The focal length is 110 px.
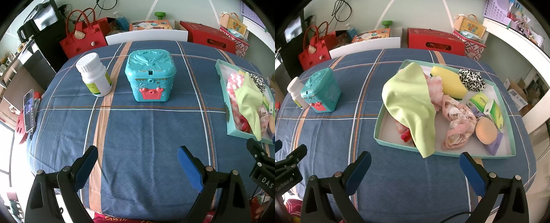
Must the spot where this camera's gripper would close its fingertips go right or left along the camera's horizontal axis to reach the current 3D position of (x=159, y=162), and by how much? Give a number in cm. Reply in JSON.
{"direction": "right", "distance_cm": 3.7}

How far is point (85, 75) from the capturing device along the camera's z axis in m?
0.183

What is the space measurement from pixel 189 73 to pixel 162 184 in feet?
0.861

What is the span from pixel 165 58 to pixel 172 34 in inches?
14.69

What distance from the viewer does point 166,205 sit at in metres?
0.120

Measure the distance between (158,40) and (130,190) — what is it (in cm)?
50.2

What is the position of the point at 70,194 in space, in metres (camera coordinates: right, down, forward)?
(-0.040, 0.047, 0.041)

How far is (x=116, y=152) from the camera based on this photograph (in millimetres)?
177

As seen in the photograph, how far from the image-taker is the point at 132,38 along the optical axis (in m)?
0.400

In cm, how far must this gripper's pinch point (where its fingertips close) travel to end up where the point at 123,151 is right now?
5.6

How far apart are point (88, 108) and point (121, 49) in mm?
269

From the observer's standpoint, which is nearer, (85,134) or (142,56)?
(142,56)

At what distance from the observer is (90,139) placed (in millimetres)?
196

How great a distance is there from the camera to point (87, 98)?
0.828 ft

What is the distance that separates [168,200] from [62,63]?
2.568ft

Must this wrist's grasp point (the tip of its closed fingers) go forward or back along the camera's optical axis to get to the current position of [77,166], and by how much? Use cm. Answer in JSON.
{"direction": "back", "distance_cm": 6.2}

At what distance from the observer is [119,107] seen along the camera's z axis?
221mm

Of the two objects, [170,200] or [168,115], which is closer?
[170,200]

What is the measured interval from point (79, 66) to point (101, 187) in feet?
0.747

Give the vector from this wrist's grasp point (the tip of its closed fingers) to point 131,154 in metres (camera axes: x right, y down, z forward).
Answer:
(-0.009, 0.027, 0.041)

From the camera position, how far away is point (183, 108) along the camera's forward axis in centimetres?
19.5

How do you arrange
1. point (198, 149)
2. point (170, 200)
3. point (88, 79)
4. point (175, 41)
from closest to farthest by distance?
point (170, 200) → point (198, 149) → point (88, 79) → point (175, 41)

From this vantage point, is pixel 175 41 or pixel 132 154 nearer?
pixel 132 154

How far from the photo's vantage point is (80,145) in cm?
19.3

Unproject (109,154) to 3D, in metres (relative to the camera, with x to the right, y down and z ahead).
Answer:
(-0.049, 0.065, 0.177)

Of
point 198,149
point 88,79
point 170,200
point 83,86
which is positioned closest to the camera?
point 170,200

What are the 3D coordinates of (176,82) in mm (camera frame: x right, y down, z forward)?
(94, -84, 227)
